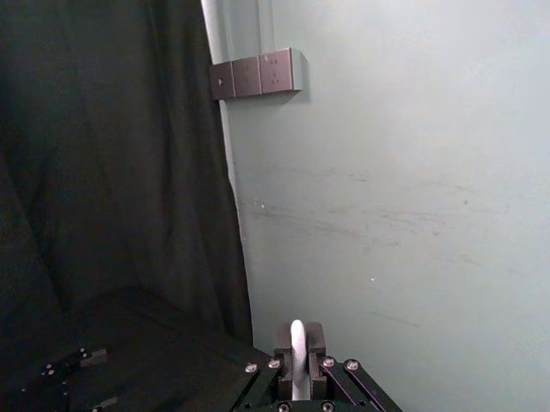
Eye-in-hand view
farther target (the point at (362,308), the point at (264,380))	The point at (362,308)
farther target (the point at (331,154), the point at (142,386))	The point at (331,154)
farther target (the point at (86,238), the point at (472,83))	The point at (86,238)
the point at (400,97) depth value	639 mm
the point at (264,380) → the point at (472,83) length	614 mm
